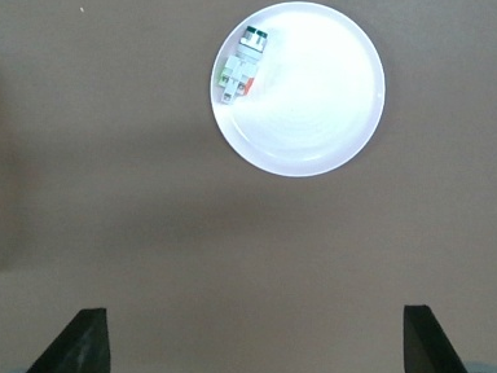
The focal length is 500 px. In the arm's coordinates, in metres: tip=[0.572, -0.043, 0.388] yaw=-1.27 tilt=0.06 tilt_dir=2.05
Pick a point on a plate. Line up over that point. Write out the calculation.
Plate: pixel (309, 112)
Where the gripper would land: (296, 143)
Offset right in the image ≈ 0.015 m
Offset up in the image ≈ 0.034 m
Image right, in the arm's axes = (cos(yaw), sin(yaw)) = (cos(-1.27), sin(-1.27)) = (0.296, -0.955)
Image up, in the arm's axes = (-sin(yaw), cos(yaw)) = (0.955, 0.296)
Move = offset right · image right + offset up · image up = 0.015 · (0.296, -0.955) + 0.034 · (0.955, 0.296) = (0.037, -0.004) m
Target = tip + move = (0.572, -0.043) + (0.037, -0.004) = (0.609, -0.047) m
Length of the move = √(0.037² + (-0.004)²) = 0.037 m
Already lined up (within 0.02 m)? 0.037 ≥ 0.02, so no
